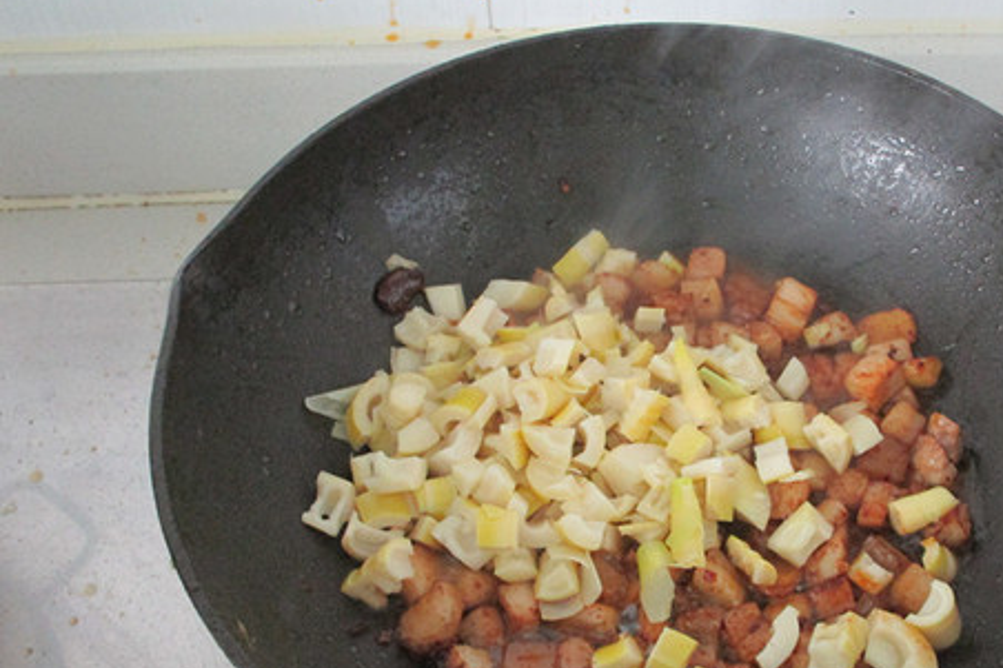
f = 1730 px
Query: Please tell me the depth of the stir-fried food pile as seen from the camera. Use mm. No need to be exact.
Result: about 564 mm
